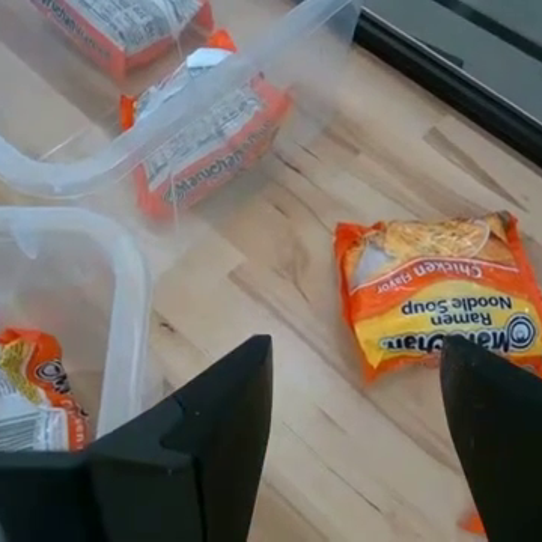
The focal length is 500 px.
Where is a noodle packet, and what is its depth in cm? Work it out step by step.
Location: (437, 280)
Edges: (344, 308), (539, 293)
Span in pixels = √((539 - 344)² + (308 - 293)²) = 196 px
Real span ≈ 12.6 cm
Depth = focal length · real span / span in pixels = 500 · 12.6 / 196 = 32.1 cm
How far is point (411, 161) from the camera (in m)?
0.40
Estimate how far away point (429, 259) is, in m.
0.31
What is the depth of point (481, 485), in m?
0.09
